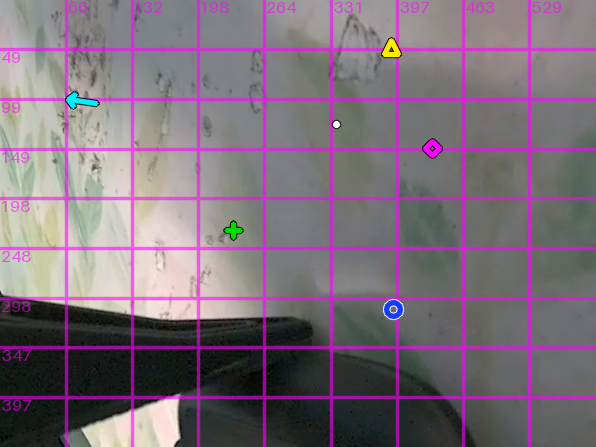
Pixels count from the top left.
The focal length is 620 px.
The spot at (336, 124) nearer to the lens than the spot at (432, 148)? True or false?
false
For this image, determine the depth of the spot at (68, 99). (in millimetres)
309 millimetres
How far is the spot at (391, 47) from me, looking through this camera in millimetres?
126 millimetres
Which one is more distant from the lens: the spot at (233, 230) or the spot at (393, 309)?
the spot at (233, 230)
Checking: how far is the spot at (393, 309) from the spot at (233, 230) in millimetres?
71 millimetres
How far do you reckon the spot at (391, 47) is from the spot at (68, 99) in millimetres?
223 millimetres
